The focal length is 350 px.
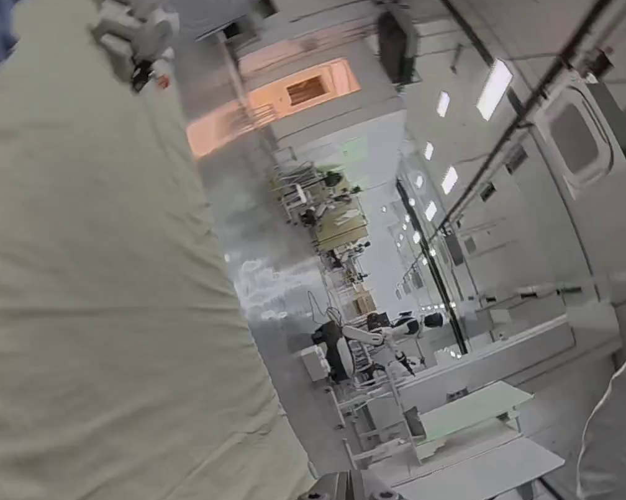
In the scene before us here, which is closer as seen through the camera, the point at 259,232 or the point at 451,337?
the point at 259,232

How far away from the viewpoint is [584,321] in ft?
11.82

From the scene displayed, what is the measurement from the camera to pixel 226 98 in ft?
16.30

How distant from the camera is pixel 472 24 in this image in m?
4.94

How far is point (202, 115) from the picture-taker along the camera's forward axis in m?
3.54

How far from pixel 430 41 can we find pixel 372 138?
2.43m

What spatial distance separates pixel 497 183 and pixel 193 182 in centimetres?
787.9

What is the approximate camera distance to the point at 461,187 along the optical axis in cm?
733.3

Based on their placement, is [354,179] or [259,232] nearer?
[259,232]

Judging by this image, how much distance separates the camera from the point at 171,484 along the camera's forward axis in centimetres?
37.3

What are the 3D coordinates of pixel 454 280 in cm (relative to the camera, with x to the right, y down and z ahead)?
(315.9, 62.0, 743.9)

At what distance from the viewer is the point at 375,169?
7996 mm

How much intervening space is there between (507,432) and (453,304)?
451.5 centimetres

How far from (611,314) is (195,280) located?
4.38 m

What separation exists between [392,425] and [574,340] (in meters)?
3.76

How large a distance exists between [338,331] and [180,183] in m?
3.34

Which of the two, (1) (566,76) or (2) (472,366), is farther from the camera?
(2) (472,366)

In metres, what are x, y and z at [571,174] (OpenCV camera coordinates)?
(2.593, -0.915, 2.973)

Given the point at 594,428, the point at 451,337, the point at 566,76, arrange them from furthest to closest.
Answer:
the point at 451,337
the point at 566,76
the point at 594,428

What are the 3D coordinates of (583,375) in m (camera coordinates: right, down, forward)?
(5.190, 2.208, 5.101)

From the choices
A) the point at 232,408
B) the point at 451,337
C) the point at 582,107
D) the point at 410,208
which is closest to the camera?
the point at 232,408

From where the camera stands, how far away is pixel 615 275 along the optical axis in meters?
3.65

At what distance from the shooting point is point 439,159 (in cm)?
773.7
